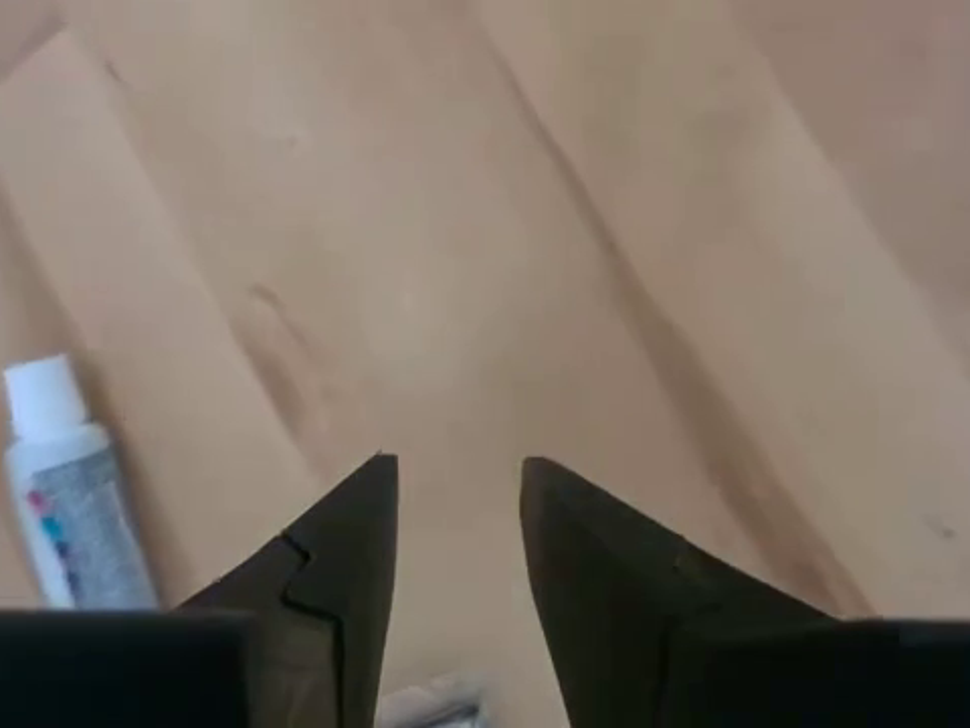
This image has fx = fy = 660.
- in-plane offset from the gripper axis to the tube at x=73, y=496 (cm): 9.5 to the left / 3.2 down
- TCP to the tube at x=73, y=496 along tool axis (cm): 4.7
